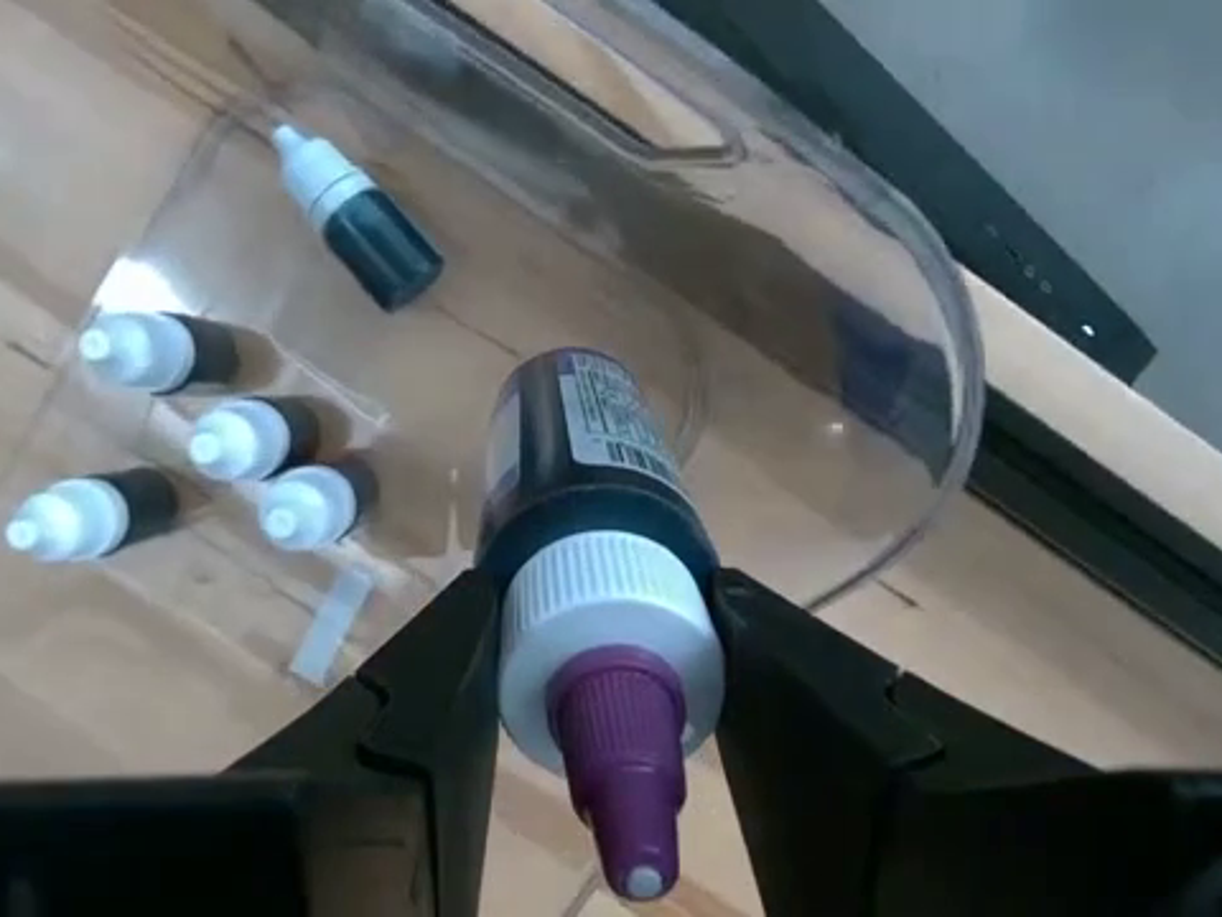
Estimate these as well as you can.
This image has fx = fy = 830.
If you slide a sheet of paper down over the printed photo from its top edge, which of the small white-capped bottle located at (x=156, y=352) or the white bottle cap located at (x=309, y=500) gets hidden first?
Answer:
The small white-capped bottle.
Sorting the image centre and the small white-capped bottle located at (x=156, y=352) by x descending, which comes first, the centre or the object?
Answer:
The centre.
